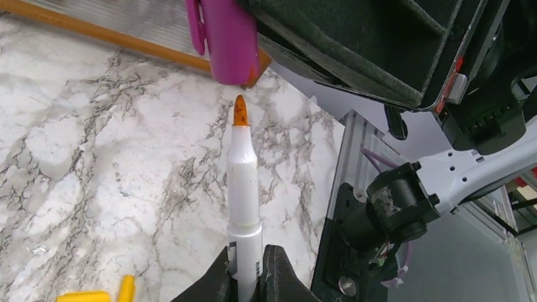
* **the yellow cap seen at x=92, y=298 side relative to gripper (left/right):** left
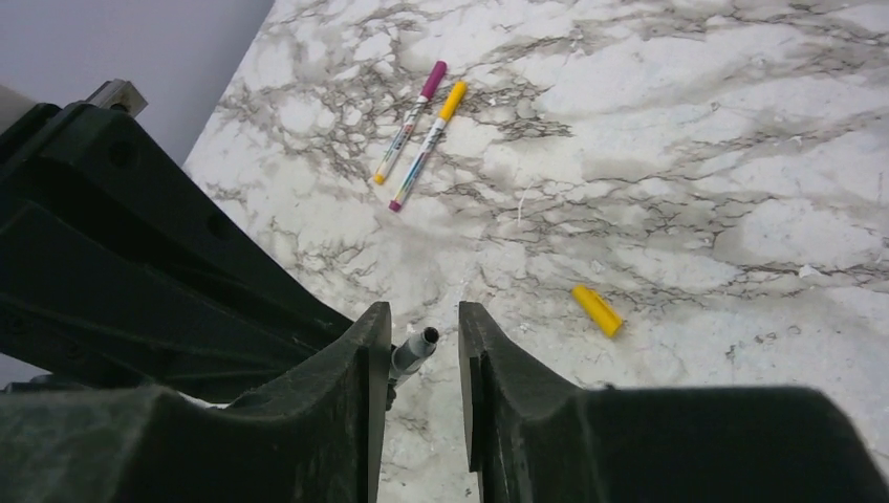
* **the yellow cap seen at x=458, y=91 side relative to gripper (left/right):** right
